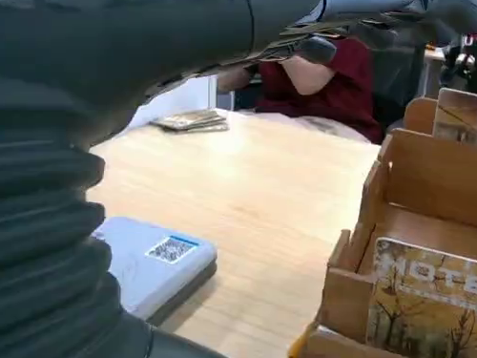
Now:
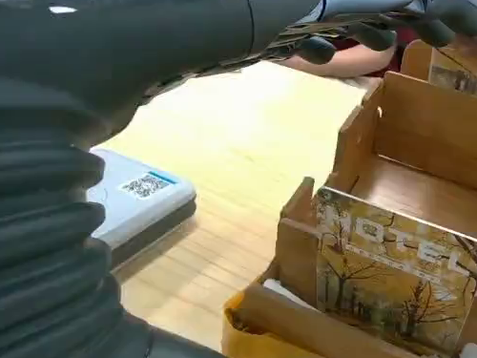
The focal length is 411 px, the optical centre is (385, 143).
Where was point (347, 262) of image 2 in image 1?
[399, 301]
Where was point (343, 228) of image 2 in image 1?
[398, 272]
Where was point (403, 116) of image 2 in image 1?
[411, 168]
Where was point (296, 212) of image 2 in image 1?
[340, 262]
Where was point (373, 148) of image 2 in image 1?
[384, 197]
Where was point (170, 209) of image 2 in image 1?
[197, 271]
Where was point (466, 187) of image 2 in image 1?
[471, 226]
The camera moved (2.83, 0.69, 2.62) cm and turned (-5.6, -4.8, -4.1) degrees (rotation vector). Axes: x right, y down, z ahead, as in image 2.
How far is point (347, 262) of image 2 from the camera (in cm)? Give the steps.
In image 1: (399, 301)
Lens distortion: small
Without the rotation = (399, 301) rotated by (5.6, 4.8, 4.1) degrees = (423, 259)
Shift in x = 423 - 347 = 76 px
Pixels from centre = 423 - 385 = 38 px
Depth = (focal length * move right - pixels from centre * move ahead) / shift = (411 * 2.83 - 38 * 2.62) / 76 = (1163.13 - 99.56) / 76 = 1063.57 / 76 = 14.0 cm
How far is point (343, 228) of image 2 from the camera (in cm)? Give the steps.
In image 1: (398, 272)
Lens distortion: small
Without the rotation = (398, 272) rotated by (5.6, 4.8, 4.1) degrees = (424, 231)
Shift in x = 424 - 343 = 81 px
Pixels from centre = 424 - 385 = 39 px
Depth = (focal length * move right - pixels from centre * move ahead) / shift = (411 * 2.83 - 39 * 2.62) / 81 = (1163.13 - 102.18) / 81 = 1060.95 / 81 = 13.1 cm
